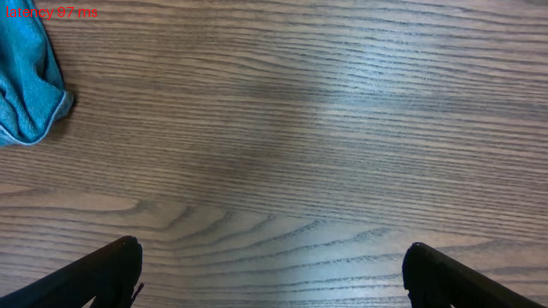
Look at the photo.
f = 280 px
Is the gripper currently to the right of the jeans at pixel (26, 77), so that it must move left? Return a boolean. True
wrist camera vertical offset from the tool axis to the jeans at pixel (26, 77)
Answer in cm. Seen from the wrist camera, the jeans at pixel (26, 77) sit off the gripper axis vertically, at 3.9 centimeters up.
